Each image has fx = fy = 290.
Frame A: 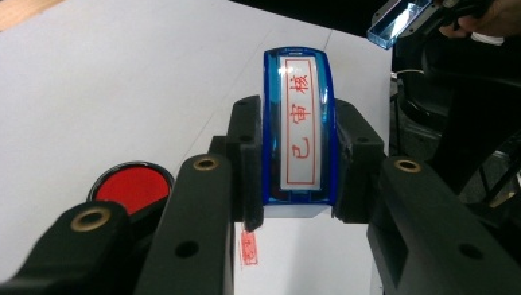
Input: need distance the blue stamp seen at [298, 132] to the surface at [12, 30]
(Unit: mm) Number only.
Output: 462
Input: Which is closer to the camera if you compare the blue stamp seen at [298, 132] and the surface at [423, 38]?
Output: blue stamp seen at [298, 132]
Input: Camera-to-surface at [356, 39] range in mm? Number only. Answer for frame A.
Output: 486
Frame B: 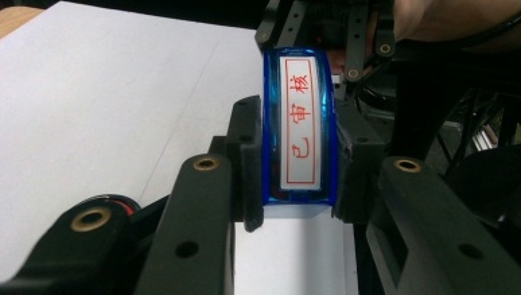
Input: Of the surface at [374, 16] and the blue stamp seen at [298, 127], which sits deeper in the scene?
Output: surface at [374, 16]
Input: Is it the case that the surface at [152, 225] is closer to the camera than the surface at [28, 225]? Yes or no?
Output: yes
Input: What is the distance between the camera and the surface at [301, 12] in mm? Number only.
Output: 181
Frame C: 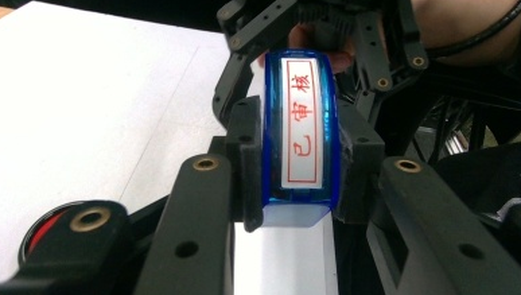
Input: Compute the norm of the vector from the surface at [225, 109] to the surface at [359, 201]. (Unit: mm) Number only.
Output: 99
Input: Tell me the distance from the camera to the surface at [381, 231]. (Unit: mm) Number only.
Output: 79
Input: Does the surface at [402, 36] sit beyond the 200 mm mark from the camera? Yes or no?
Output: no
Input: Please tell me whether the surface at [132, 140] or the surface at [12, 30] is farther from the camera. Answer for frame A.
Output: surface at [12, 30]
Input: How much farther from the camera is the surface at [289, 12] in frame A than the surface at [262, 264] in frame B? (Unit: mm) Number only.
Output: 337
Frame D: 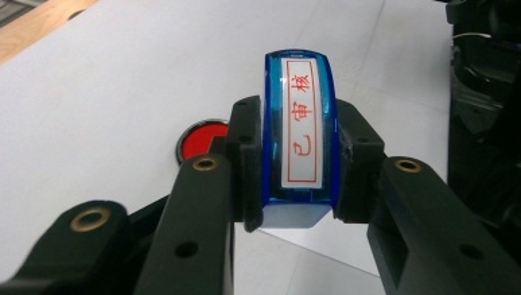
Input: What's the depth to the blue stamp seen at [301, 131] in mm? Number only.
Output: 92
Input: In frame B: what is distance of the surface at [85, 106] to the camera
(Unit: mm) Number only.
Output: 351
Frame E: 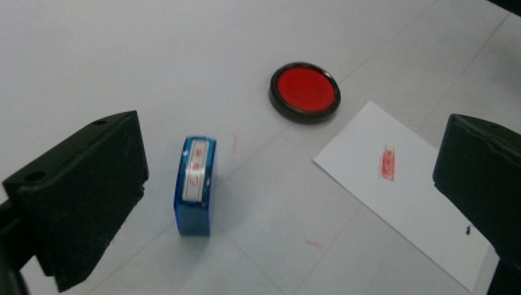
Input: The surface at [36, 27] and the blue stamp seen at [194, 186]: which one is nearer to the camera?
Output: blue stamp seen at [194, 186]
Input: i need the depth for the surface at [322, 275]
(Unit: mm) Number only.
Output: 200
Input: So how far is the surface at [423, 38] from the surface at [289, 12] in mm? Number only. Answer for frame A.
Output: 398
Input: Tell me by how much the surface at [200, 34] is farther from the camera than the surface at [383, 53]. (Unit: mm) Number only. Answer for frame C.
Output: 355
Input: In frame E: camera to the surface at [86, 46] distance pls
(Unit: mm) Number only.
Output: 280
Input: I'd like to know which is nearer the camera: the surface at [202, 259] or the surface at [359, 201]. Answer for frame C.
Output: surface at [202, 259]
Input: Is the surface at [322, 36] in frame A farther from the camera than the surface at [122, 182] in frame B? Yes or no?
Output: yes
